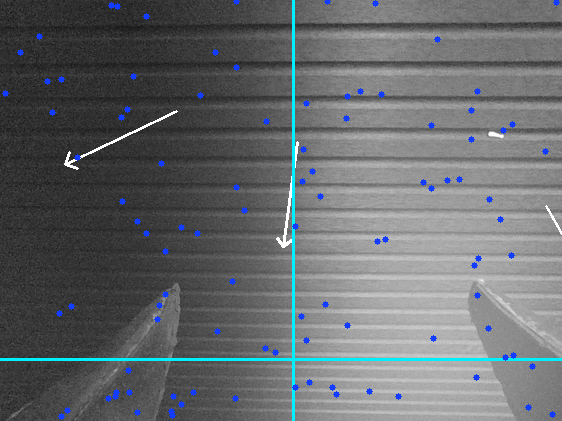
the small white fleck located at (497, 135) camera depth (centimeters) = 26
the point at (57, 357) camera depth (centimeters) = 37
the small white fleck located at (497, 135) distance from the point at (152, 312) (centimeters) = 27
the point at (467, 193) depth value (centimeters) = 29
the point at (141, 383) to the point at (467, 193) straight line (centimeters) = 28
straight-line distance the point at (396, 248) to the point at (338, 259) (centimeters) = 5
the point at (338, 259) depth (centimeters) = 33
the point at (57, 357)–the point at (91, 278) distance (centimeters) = 11
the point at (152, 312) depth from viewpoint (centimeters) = 9
